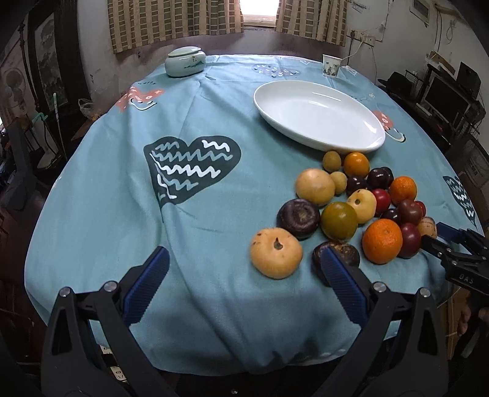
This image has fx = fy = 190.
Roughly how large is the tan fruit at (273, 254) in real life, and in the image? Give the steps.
Real size ~ 4.2 cm
Opposite edges: (259, 272), (290, 233)
Size in pixels = sqrt((290 - 259)**2 + (272 - 233)**2) = 50 px
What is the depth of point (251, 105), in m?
0.338
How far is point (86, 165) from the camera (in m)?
0.224
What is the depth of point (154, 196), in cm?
18.9
